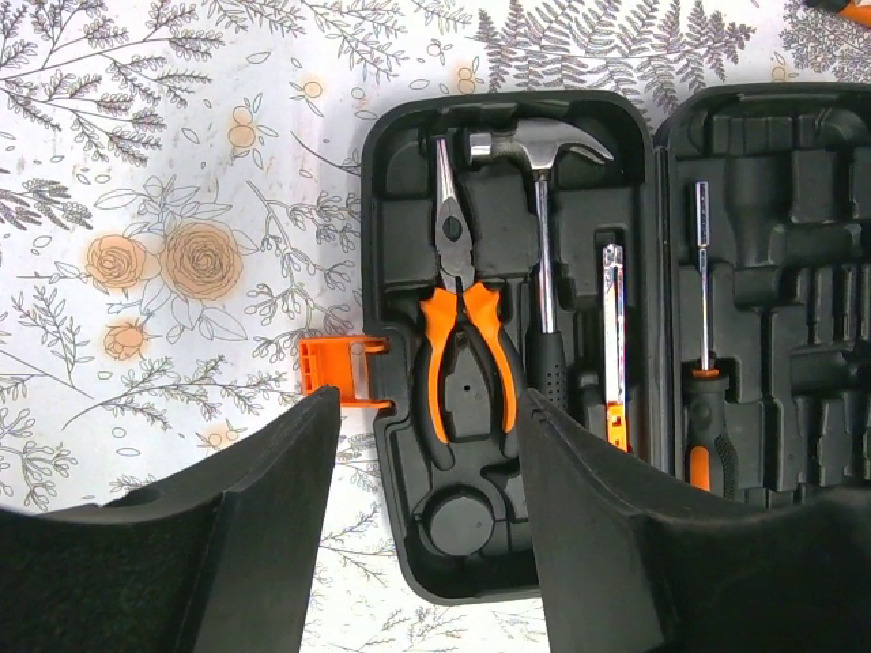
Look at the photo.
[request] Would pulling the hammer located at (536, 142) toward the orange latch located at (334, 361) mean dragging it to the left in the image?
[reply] yes
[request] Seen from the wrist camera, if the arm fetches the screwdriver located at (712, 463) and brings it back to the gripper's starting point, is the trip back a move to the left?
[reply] yes
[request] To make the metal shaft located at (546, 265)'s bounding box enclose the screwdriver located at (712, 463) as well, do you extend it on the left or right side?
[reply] right
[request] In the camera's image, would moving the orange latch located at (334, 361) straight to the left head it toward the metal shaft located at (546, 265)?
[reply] no
